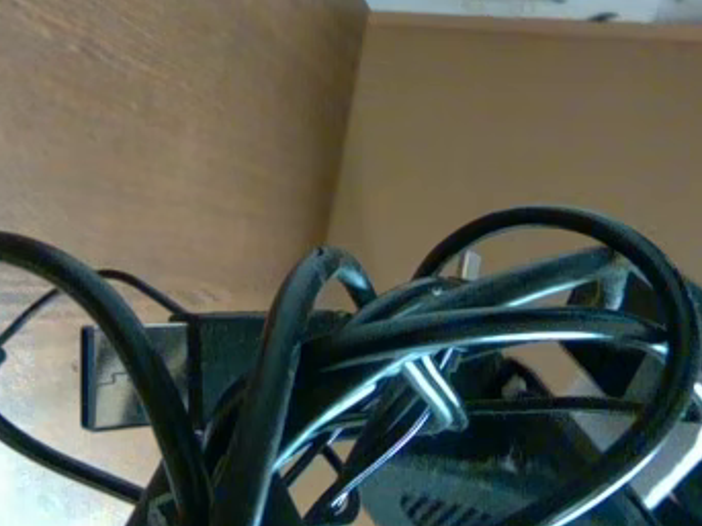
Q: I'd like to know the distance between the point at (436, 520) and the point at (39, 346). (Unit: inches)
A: Roughly 11.2 in.
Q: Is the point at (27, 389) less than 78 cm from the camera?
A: Yes.
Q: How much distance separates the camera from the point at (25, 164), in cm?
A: 34.3 cm from the camera.
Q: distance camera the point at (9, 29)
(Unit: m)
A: The depth is 0.311 m.
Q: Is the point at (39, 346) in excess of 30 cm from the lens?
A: Yes.
